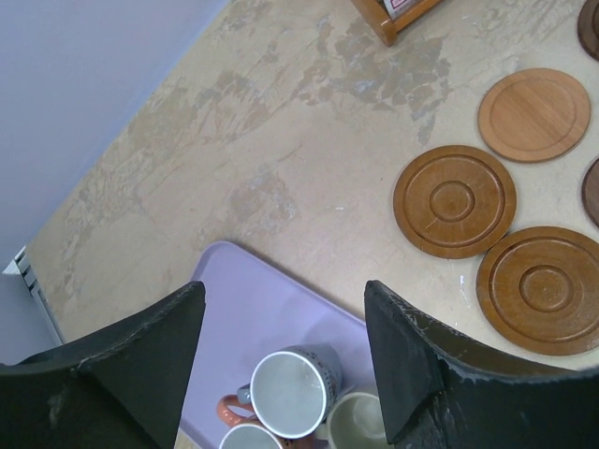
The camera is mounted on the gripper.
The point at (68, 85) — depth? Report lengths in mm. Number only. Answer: 456
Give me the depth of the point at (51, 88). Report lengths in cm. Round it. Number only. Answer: 44
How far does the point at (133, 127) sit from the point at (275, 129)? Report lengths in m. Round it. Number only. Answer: 0.23
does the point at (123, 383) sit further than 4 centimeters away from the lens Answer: yes
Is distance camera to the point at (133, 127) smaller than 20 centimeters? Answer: no
